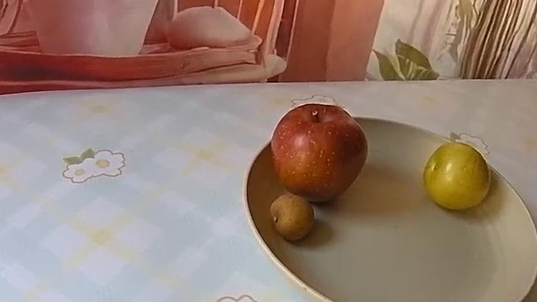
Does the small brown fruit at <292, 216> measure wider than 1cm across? Yes
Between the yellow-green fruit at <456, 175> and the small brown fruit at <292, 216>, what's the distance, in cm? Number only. 12.0
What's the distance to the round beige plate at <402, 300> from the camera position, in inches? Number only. 11.9
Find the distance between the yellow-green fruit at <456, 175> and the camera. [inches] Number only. 13.4
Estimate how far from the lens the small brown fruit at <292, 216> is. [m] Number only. 0.317
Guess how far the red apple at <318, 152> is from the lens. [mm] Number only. 317
